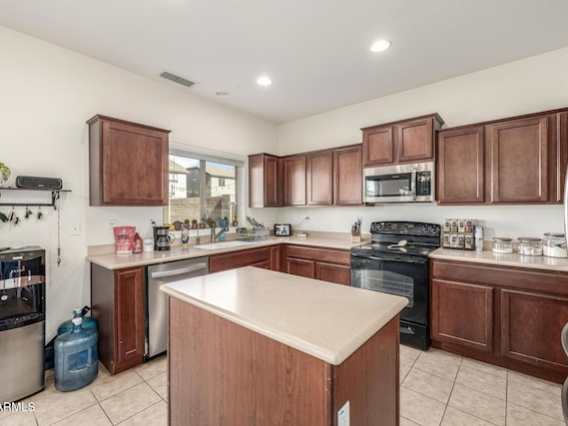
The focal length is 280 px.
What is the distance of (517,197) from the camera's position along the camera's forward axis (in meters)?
2.60

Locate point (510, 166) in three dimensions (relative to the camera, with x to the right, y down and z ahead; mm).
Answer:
(2104, -436, 2626)

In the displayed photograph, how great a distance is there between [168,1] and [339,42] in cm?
141

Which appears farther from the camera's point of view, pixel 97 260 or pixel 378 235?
pixel 378 235

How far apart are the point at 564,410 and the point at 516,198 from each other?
6.31 ft

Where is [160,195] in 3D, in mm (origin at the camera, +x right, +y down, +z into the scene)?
(-1309, -191, 2988)

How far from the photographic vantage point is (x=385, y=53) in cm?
271

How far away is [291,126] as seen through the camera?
4.82 metres

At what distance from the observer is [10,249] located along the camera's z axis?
2165mm

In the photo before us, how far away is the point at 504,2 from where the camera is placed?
6.70ft

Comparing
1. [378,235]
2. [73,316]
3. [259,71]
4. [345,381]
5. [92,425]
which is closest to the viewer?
[345,381]

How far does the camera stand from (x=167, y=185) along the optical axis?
3.07m

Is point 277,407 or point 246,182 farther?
point 246,182

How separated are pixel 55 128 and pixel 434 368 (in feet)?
13.3

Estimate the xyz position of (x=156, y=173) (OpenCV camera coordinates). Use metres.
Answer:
(-1.34, -0.42, 2.96)

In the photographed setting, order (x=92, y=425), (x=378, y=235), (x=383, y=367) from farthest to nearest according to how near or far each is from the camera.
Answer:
1. (x=378, y=235)
2. (x=92, y=425)
3. (x=383, y=367)

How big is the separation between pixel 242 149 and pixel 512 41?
3291 mm

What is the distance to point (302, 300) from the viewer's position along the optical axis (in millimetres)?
1285

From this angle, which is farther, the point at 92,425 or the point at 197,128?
the point at 197,128

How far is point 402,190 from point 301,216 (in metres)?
1.80

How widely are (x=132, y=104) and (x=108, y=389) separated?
274 centimetres

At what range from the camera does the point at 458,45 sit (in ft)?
8.46

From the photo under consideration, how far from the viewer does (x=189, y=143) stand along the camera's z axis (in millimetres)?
3641
